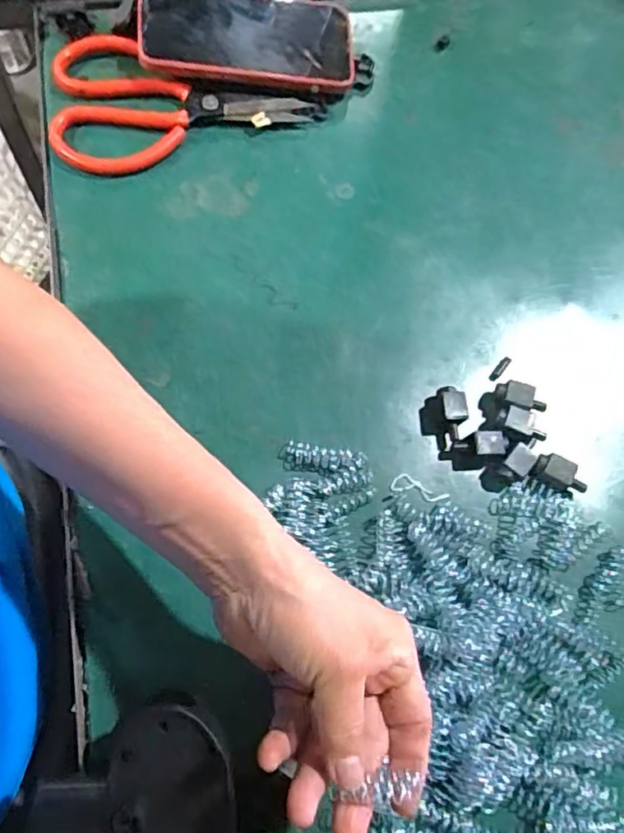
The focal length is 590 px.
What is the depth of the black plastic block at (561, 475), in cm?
39.2
